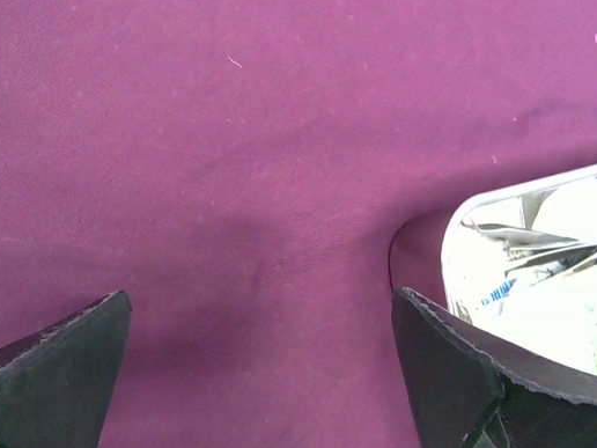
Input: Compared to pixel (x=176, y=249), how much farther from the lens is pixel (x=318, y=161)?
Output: Pixel (x=318, y=161) sits 3.1 cm further back.
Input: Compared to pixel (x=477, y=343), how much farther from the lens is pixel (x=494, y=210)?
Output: Pixel (x=494, y=210) sits 15.2 cm further back.
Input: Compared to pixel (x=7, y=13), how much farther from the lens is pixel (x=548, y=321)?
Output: Pixel (x=548, y=321) sits 9.7 cm further back.
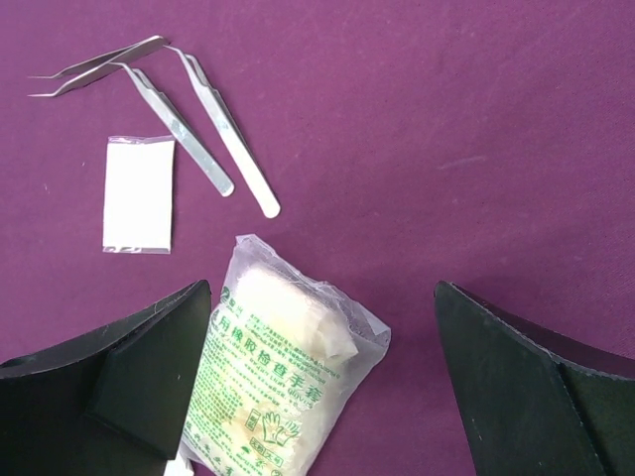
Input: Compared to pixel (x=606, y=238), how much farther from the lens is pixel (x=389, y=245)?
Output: Pixel (x=389, y=245) sits 3.5 cm further back.
